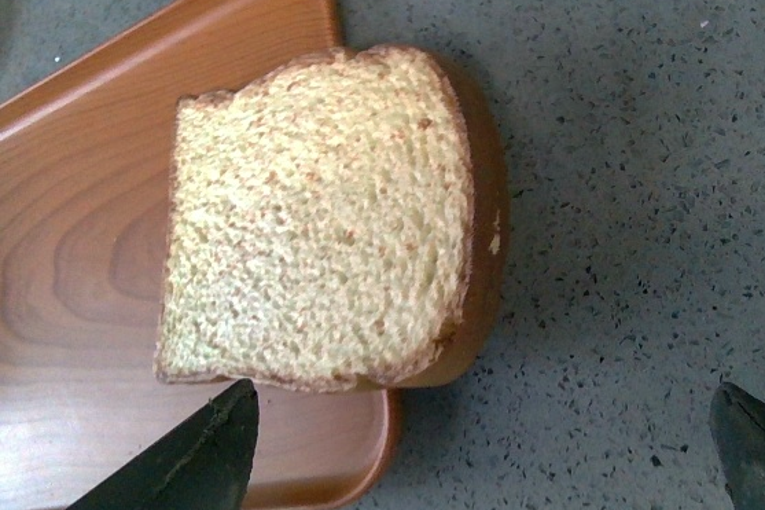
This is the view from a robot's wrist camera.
The bread at (x=337, y=237) sits 16.7 centimeters from the camera.
Along the camera's viewing axis, the wooden tray at (x=87, y=134) is 27.4 centimeters out.
The wooden tray at (x=87, y=134) is positioned to the gripper's left.
The left/right displacement of the bread at (x=337, y=237) relative to the tool tip is 4.0 centimeters to the left.
